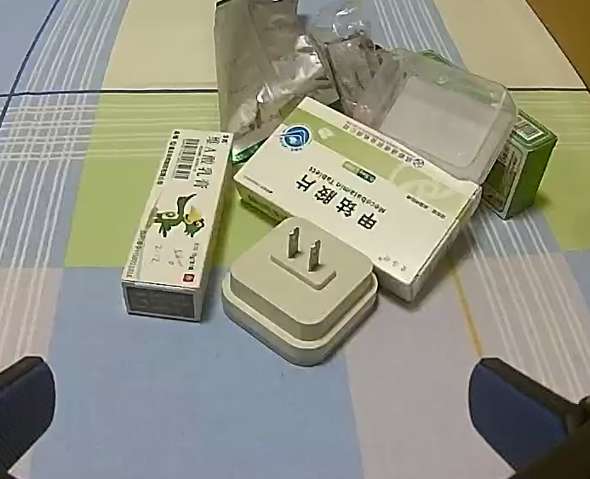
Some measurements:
what is distance of the crumpled silver pouch located at (260,51) to the camera Answer: about 0.417 meters
Which is nearer to us in this shot, the spot at (52,69) or the narrow white ointment box located at (177,221)? Answer: the narrow white ointment box located at (177,221)
Does the white-and-green tablet box located at (358,196) sit beyond the 0.84 meters mark from the camera? (Y/N) Answer: N
Tell me the distance from the viewpoint to the spot at (335,152). Answer: about 0.352 meters
Find the real distance, not the image one, between the crumpled silver pouch located at (260,51) and the white plug adapter located at (300,289). Answer: about 0.190 meters
What's the camera depth reading for the white plug adapter located at (300,289)? Answer: about 0.304 meters
Estimate the real-world distance between the white-and-green tablet box located at (358,196) and the narrow white ointment box located at (177,221). Answer: about 0.097 meters
